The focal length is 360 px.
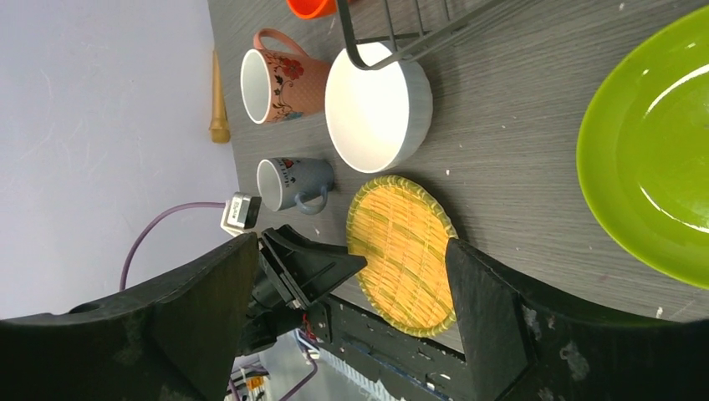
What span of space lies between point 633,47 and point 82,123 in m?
0.856

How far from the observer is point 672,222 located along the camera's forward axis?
0.214 m

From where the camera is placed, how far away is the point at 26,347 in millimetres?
48

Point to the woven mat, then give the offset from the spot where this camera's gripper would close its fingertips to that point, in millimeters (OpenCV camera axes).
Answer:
(401,255), offset (54, 43, 259)

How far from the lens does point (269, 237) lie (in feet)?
1.332

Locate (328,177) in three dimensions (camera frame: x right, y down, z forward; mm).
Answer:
(-39, -33, 491)

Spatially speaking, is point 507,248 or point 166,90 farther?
point 166,90

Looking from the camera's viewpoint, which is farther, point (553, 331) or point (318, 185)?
point (318, 185)

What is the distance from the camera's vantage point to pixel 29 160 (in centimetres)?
65.6

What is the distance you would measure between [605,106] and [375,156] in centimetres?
18.5

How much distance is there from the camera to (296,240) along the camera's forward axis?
470 millimetres

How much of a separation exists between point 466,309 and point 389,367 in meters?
0.405

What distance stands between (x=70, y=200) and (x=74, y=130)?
0.135 meters

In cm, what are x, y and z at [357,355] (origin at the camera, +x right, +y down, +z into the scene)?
(0.1, 22.9, 53.7)

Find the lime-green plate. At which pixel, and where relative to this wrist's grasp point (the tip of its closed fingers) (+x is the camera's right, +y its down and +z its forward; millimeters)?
(653, 159), offset (182, -43, 66)

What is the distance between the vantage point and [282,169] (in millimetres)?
448

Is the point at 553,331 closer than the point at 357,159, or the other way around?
the point at 553,331

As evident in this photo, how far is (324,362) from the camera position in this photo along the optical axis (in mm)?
631

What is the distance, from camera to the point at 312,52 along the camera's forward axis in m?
0.484

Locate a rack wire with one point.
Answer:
[418, 33]
